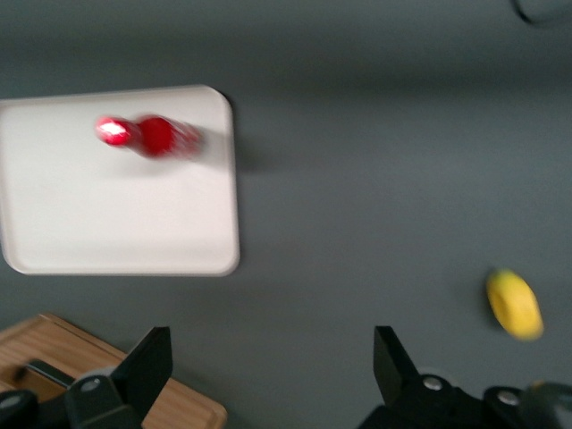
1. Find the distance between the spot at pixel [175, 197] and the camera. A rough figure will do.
About 0.51 m.
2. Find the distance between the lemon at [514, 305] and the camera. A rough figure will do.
About 0.43 m.
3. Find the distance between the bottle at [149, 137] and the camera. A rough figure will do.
About 0.37 m.
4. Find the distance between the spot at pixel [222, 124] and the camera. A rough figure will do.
About 0.49 m.
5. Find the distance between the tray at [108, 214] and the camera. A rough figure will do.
About 0.53 m.
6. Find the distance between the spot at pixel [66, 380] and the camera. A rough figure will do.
About 0.43 m.
